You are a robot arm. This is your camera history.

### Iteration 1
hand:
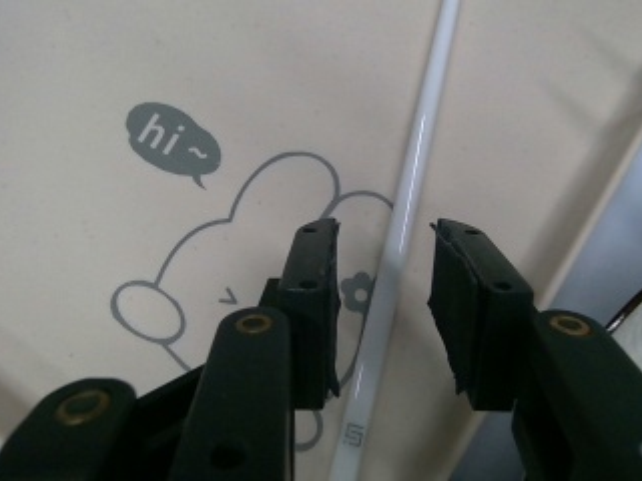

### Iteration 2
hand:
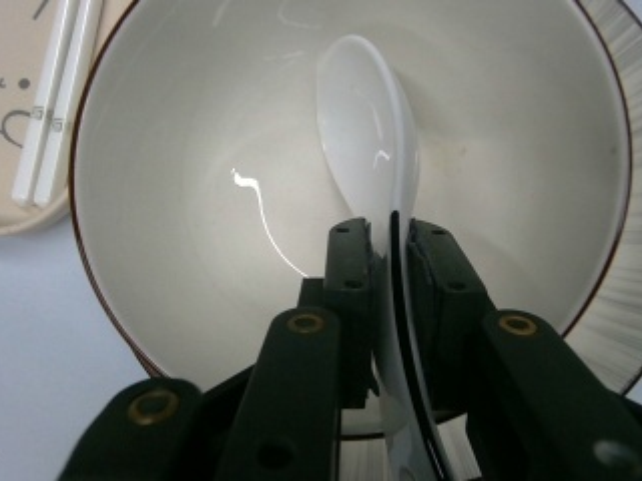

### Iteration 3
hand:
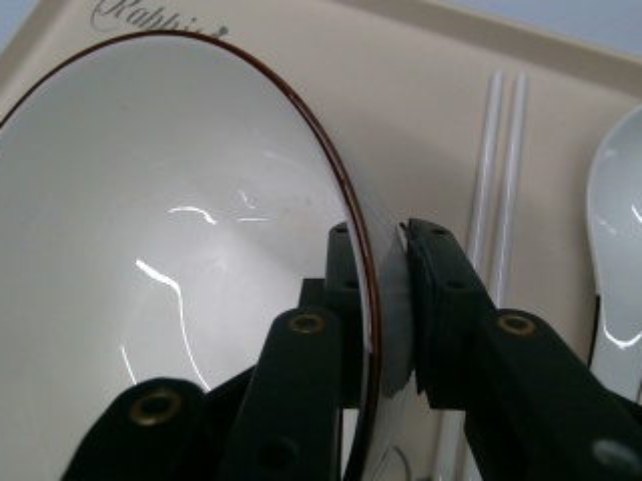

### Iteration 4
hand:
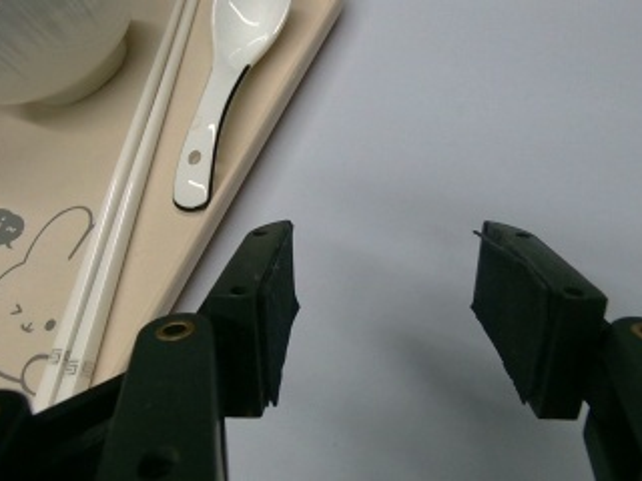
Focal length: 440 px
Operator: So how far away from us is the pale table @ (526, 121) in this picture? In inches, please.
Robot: 6.3 in.
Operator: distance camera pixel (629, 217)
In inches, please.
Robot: 5.2 in.
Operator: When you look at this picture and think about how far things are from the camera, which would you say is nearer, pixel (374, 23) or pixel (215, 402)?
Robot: Pixel (215, 402).
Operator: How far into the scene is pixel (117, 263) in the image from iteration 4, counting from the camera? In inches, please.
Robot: 6.8 in.
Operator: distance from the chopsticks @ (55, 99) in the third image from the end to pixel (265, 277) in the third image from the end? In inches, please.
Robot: 4.3 in.
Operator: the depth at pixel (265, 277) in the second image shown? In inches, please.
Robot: 6.2 in.
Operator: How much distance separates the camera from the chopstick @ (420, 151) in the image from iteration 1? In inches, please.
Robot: 5.1 in.
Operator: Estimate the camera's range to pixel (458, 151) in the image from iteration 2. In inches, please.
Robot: 6.0 in.
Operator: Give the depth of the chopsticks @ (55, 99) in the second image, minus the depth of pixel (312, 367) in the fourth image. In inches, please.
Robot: 1.4 in.
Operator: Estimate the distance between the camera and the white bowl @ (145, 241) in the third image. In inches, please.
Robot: 7.2 in.
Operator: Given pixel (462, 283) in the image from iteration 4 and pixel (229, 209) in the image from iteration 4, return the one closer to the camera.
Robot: Pixel (462, 283) in the image from iteration 4.
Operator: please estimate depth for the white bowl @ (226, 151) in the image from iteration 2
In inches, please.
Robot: 6.3 in.
